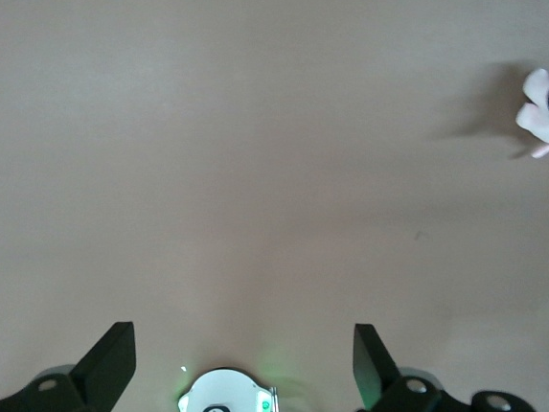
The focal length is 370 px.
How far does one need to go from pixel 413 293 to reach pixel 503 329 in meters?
0.200

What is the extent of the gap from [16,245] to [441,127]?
78.6cm

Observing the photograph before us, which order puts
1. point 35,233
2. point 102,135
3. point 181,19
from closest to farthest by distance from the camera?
point 181,19, point 102,135, point 35,233

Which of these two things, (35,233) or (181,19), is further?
(35,233)

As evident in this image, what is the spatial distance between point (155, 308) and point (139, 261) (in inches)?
3.93

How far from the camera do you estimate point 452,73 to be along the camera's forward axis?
1.998 ft

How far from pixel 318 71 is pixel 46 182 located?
50.7cm

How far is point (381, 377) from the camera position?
11.4 centimetres

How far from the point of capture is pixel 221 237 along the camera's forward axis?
674 millimetres

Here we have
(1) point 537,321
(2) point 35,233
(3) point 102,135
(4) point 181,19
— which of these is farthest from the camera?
(1) point 537,321

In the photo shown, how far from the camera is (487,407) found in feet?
0.311

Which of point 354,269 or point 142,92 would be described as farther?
point 354,269

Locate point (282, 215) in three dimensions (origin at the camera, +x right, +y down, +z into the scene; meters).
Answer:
(0.013, 0.016, 0.665)

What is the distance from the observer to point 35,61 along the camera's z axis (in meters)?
0.590

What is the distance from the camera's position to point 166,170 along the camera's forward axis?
64.0 cm

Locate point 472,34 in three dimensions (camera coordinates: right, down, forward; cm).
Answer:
(31.7, -27.4, 59.4)

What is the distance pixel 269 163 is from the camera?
641mm

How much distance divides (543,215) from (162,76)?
71.1 centimetres

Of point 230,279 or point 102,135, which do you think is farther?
point 230,279

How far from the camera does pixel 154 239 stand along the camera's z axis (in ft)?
2.206

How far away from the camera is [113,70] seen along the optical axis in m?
0.596

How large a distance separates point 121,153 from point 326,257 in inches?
16.02

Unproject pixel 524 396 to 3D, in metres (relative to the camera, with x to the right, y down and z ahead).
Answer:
(0.514, 0.391, 0.768)
